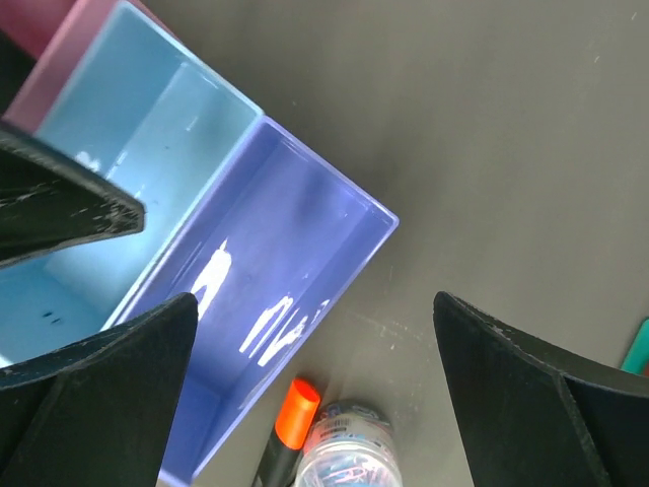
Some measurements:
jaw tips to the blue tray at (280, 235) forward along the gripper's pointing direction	84 mm
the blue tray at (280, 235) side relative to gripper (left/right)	left
